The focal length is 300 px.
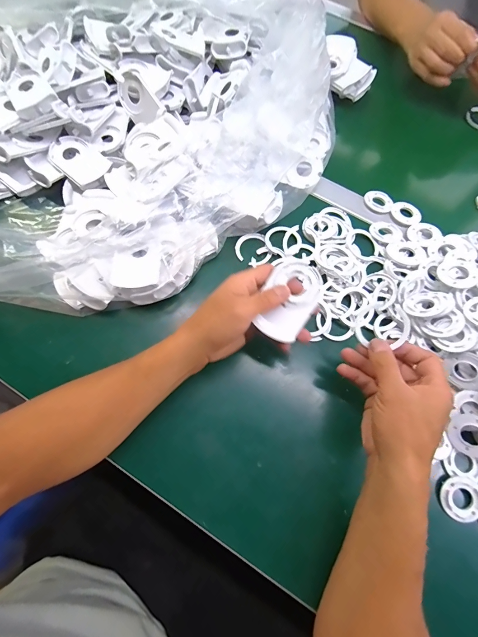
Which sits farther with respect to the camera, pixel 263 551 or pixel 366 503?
pixel 263 551

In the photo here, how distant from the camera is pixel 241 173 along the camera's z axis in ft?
1.35

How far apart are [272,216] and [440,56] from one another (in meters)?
0.37

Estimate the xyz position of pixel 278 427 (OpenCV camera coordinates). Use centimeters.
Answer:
(4.5, 12.3, 34.3)

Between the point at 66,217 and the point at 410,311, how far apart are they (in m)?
0.46

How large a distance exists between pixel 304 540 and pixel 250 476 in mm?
78

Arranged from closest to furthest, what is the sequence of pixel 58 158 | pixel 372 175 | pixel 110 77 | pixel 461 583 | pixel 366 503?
pixel 366 503, pixel 461 583, pixel 58 158, pixel 110 77, pixel 372 175

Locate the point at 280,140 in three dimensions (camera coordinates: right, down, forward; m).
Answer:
(0.057, -0.243, 0.414)

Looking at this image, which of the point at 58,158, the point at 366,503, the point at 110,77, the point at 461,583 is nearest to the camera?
the point at 366,503

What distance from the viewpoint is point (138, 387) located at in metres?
0.30

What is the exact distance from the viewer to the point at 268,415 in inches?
13.58

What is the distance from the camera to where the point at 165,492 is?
12.57 inches

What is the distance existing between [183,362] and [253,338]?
0.09m

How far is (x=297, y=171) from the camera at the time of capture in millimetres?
457

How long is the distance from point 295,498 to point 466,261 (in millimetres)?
350

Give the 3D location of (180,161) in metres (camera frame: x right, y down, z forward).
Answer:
(-0.077, -0.205, 0.396)

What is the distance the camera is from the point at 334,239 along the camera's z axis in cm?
42.8

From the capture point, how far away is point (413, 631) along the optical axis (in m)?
0.23

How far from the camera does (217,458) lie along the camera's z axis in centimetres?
33.6

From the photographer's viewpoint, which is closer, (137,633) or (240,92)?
(137,633)

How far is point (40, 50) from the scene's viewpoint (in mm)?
488

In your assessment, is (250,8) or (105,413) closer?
(105,413)

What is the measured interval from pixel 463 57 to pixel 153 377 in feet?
2.11
